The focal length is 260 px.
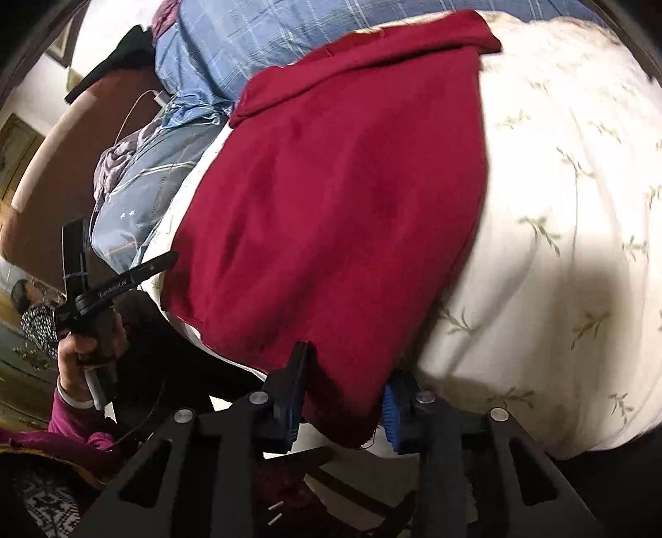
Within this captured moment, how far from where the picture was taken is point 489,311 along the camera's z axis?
0.092 metres

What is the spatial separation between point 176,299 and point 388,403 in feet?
0.824

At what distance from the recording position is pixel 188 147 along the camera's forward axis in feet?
1.596

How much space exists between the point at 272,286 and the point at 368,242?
0.183 ft

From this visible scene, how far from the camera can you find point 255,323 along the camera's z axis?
0.439 ft

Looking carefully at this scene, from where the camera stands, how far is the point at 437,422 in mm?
63

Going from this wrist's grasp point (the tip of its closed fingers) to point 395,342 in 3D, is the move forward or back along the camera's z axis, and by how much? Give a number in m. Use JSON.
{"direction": "back", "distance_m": 0.032}

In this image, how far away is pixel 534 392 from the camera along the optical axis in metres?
0.074

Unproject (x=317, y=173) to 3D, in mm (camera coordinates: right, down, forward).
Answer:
(-12, -76, 166)

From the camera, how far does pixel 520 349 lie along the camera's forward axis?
82mm

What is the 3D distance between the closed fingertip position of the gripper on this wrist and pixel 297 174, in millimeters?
132

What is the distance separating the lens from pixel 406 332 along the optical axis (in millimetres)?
99

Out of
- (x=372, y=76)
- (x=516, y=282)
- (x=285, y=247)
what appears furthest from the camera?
(x=372, y=76)

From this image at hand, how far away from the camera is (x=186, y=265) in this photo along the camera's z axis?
0.819ft

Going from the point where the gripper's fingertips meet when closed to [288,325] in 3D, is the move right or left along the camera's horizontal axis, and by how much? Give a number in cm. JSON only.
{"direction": "left", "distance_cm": 2.5}

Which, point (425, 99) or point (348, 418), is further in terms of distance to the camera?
point (425, 99)

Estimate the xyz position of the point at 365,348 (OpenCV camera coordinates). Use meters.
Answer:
(0.012, 0.027, 0.100)

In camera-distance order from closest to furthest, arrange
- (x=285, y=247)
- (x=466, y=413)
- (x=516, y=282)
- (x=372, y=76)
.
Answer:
(x=466, y=413), (x=516, y=282), (x=285, y=247), (x=372, y=76)

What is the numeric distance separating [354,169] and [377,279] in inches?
2.67

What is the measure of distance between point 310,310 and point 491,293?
0.085m

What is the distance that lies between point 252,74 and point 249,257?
1.757 feet

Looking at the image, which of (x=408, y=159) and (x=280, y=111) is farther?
(x=280, y=111)

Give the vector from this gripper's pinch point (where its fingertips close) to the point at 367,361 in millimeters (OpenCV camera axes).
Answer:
(12, -4, -31)

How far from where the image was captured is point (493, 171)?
10.4cm

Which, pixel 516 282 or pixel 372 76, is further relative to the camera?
pixel 372 76

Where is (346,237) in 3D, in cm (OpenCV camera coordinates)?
(0.5, -2.2, 12.4)

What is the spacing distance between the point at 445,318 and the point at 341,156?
114mm
